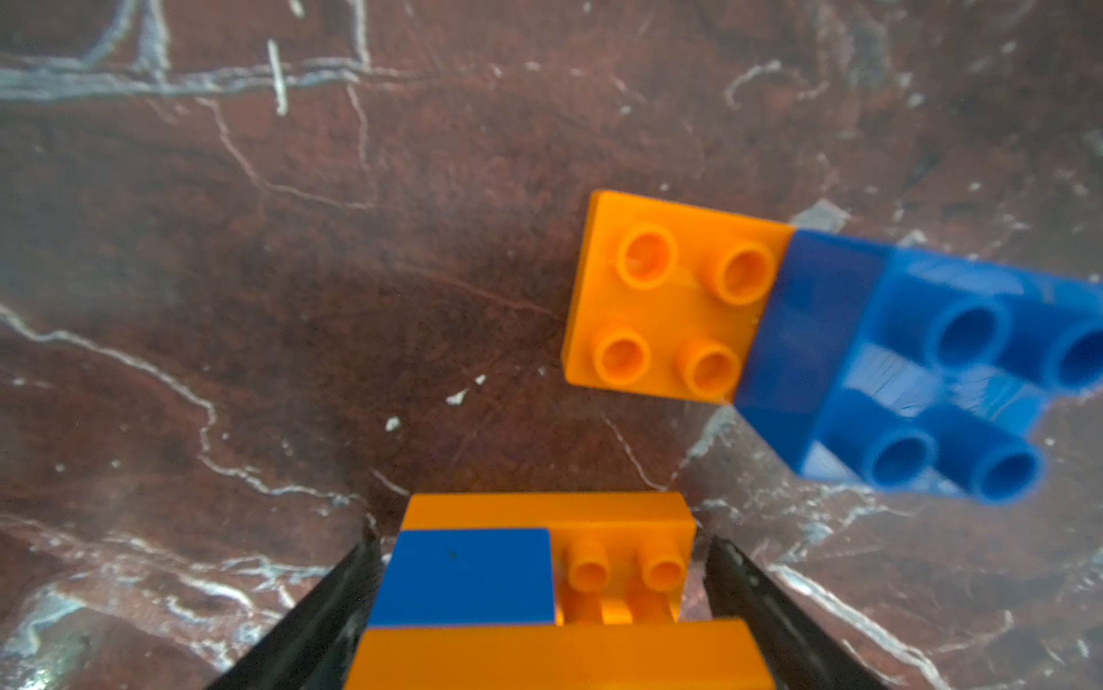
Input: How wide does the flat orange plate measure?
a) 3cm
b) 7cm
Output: a
